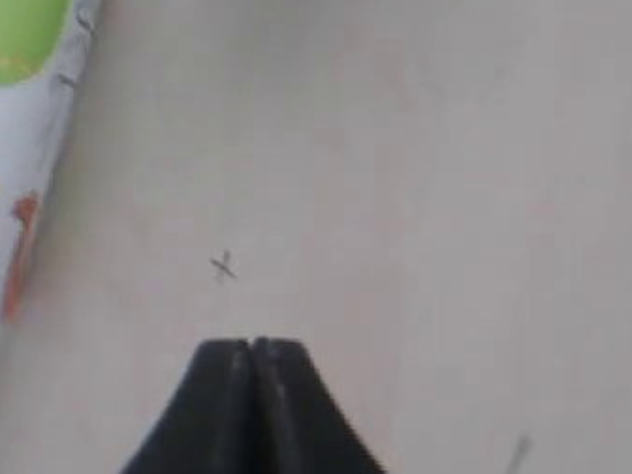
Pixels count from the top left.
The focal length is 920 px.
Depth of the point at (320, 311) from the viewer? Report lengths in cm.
Estimated at 29 centimetres.
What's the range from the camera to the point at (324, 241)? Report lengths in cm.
The camera is 29 centimetres from the point at (324, 241).
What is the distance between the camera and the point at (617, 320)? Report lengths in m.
The depth is 0.30 metres.
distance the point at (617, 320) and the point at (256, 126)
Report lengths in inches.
It comes to 5 inches.
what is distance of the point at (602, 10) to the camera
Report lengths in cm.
Approximately 29 centimetres.
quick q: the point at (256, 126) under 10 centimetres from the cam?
no
